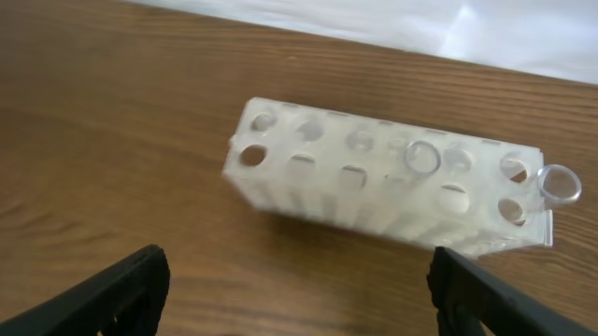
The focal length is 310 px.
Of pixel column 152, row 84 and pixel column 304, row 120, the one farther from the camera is pixel column 152, row 84.
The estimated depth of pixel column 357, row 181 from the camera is 177 millimetres.
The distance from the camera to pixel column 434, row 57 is 308 millimetres.
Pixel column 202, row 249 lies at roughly 259 millimetres from the camera.
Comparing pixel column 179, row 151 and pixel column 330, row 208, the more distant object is pixel column 179, row 151.
